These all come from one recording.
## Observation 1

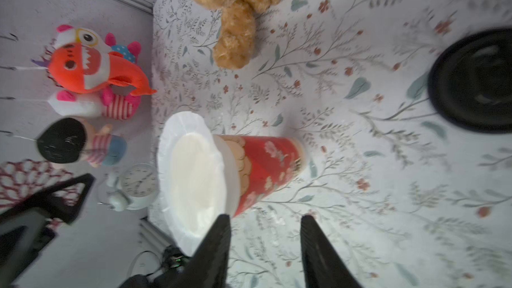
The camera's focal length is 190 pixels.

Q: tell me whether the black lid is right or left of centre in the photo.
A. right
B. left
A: A
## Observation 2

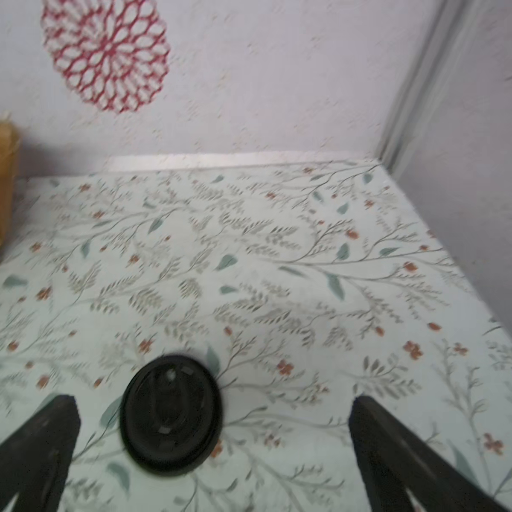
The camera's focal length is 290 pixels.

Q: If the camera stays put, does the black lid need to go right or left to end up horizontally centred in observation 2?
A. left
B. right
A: B
